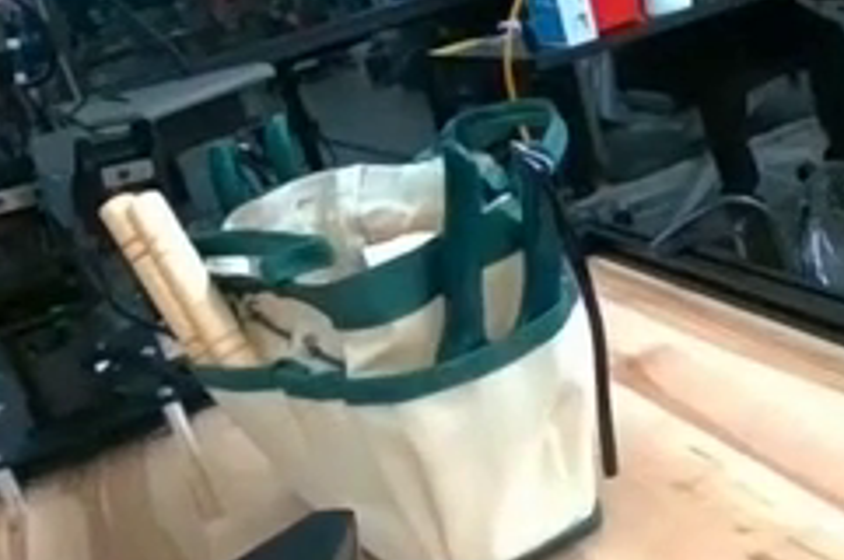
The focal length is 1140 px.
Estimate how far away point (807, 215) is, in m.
1.736
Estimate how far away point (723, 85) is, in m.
3.037
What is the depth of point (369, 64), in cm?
374.5
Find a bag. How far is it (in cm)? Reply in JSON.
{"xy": [418, 407], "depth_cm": 40.7}
